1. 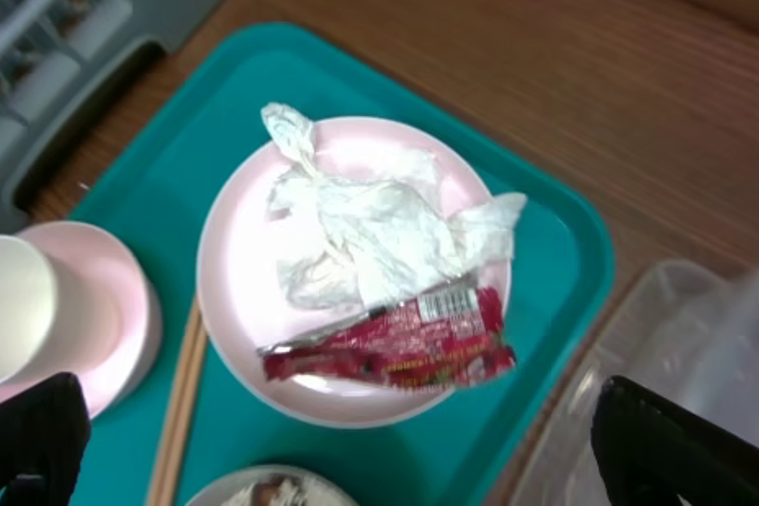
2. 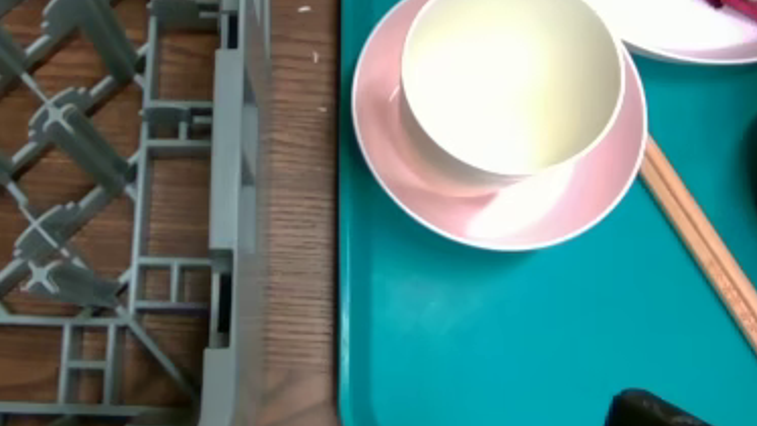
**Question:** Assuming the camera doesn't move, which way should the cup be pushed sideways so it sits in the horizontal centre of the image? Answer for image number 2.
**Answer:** Left

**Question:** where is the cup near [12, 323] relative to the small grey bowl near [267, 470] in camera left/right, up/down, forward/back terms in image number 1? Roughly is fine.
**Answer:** Left 12 centimetres, then up 8 centimetres, then back 2 centimetres

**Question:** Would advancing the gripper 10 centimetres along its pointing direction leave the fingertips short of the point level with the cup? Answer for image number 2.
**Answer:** Yep

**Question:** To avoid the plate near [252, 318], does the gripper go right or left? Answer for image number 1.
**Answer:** Right

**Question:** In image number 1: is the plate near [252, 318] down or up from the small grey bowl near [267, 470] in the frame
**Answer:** Up

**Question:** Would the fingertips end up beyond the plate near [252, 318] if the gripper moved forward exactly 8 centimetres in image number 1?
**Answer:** Nope

